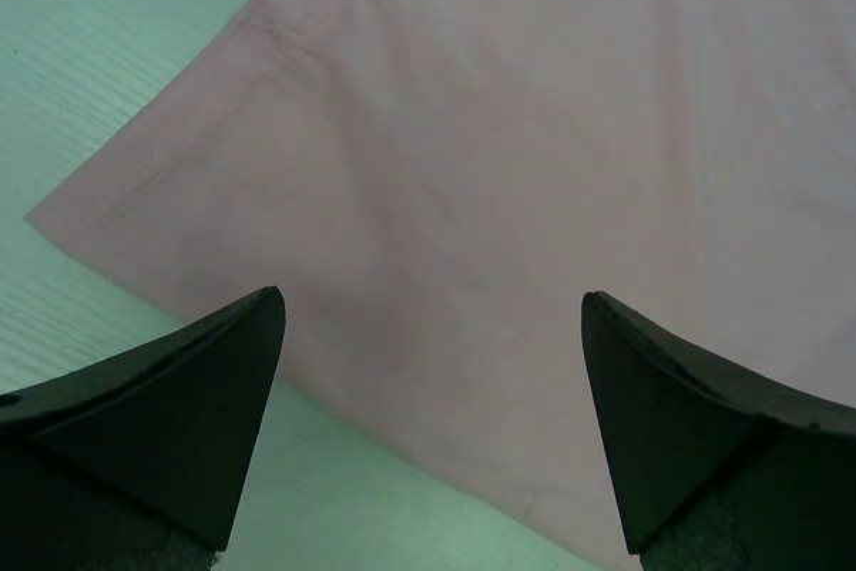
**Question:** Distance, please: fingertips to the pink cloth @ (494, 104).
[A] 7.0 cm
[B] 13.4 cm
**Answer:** B

